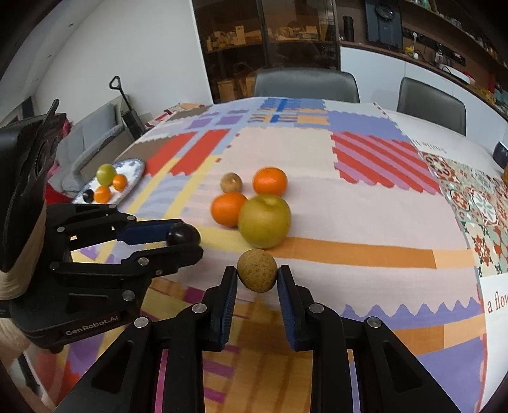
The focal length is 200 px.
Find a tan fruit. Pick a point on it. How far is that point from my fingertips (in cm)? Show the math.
Where the fingertips would meet: pixel (258, 273), depth ~ 12.9 cm
Tan fruit: pixel (257, 270), depth ~ 10.9 cm
Forward = object depth - fingertip depth = 10.9 - 12.9 = -2.0 cm
Right of the fingertips ~ -0.1 cm
Down from the fingertips ~ -0.7 cm
Straight-line distance = sqrt(forward**2 + right**2 + down**2) = sqrt((-2.0)**2 + (-0.1)**2 + (-0.7)**2) = 2.1 cm
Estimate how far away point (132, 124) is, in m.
1.477
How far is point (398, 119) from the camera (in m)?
0.396
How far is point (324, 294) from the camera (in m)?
0.149
